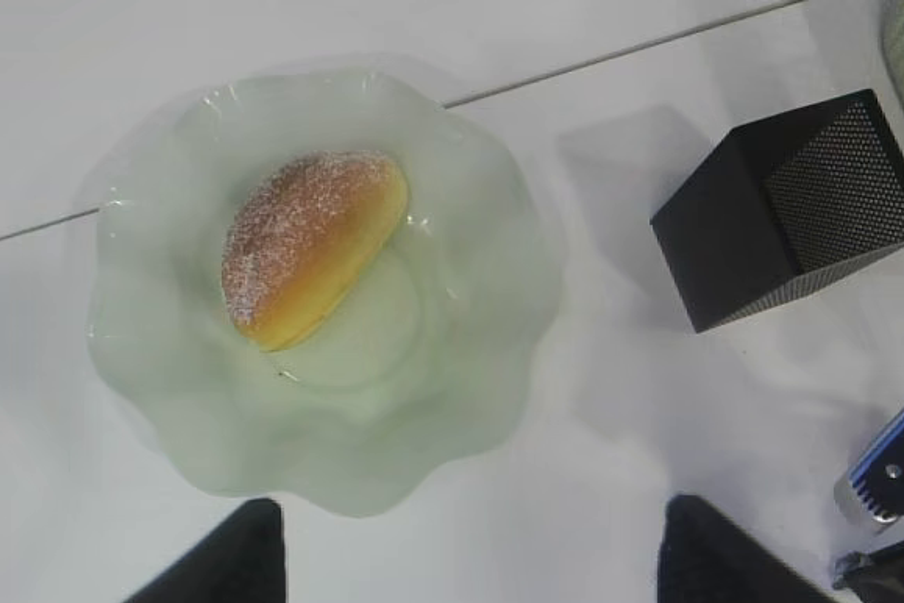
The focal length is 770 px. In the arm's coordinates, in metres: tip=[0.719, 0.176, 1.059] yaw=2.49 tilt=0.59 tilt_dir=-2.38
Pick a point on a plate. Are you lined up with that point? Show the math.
Plate: at (164, 406)
Where the gripper would land: (408, 525)
Error right in the picture ~ -0.114 m
Error up in the picture ~ 0.052 m
Picture right, in the arm's axes = (cos(yaw), sin(yaw)) = (cos(2.49), sin(2.49)) = (-0.795, 0.606)
Picture up, in the arm's axes = (-sin(yaw), cos(yaw)) = (-0.606, -0.795)
Move = error right * picture right + error up * picture up = -0.114 * (-0.795, 0.606) + 0.052 * (-0.606, -0.795) = (0.059, -0.110) m
Goal = tip + move = (0.719, 0.176) + (0.059, -0.110) = (0.778, 0.066) m
Distance to move = sqrt(0.059**2 + (-0.110)**2) = 0.125 m
Lined up (within 0.02 m)? 0.125 >= 0.02, so no
